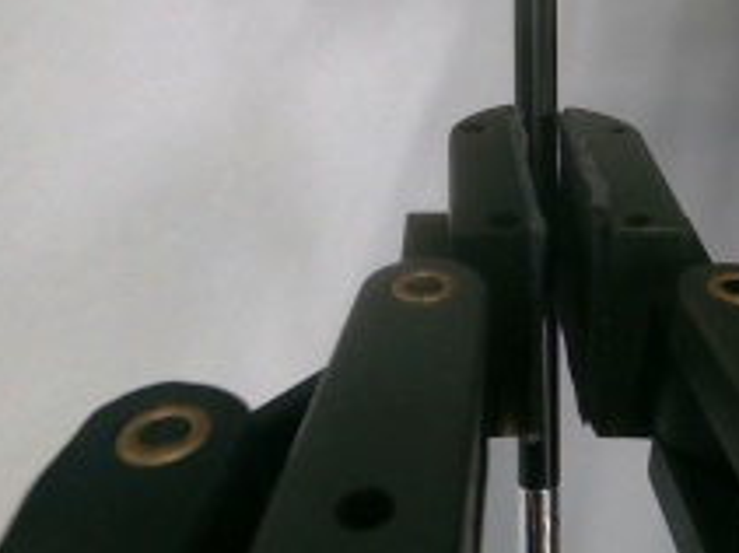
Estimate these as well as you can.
camera to point <162, 8> distance pls
Answer:
around 19.8cm
depth from camera for point <22, 327>
Answer:
around 16.7cm
Hey, which is nearer the camera, point <78, 288> or point <670, 5>?
Answer:
point <78, 288>
In the actual world, point <478, 257> is how far from point <162, 8>?
Answer:
around 14.4cm
please estimate depth for point <663, 271>
Answer:
around 8.0cm
If I'm looking through this camera, how far away is point <478, 257>?
Answer:
around 8.7cm
Tell me the distance between the camera and point <579, 229>.
Answer:
around 9.2cm
Point <579, 229> is how far from point <670, 5>?
Answer:
around 17.1cm
